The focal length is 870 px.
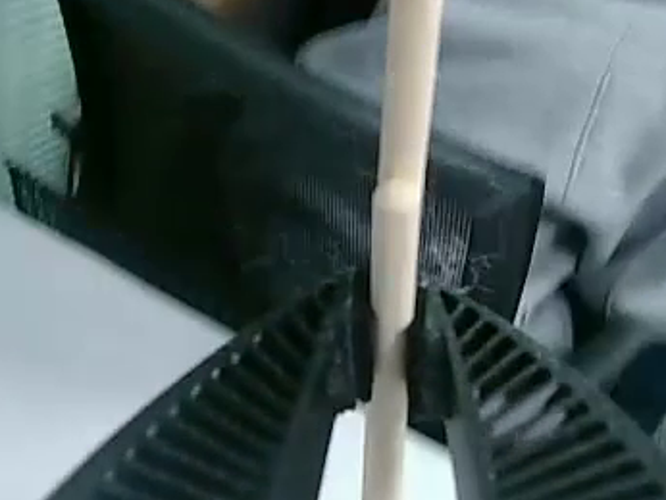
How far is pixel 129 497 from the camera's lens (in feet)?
0.298

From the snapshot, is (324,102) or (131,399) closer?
(324,102)

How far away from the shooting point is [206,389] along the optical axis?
0.105 meters

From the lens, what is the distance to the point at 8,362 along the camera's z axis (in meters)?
0.472

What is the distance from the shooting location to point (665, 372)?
0.988 meters

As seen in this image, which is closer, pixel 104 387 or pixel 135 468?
pixel 135 468

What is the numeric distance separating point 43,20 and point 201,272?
54.8 cm

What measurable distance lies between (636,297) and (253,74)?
0.530 metres

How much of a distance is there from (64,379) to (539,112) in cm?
42.4

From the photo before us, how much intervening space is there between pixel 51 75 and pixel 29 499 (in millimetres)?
879

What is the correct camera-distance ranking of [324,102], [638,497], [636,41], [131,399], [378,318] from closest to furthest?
[638,497] < [378,318] < [324,102] < [131,399] < [636,41]

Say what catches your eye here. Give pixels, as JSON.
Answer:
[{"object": "black mesh chair", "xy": [178, 131]}]

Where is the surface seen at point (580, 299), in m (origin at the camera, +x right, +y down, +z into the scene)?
(0.242, 0.049, 0.839)

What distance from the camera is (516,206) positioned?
38.4 centimetres

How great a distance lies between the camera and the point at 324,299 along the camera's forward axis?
126 mm

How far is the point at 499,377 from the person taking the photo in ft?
0.345

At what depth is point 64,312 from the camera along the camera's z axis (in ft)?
1.660

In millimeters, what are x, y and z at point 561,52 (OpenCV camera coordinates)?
(189, -164, 696)
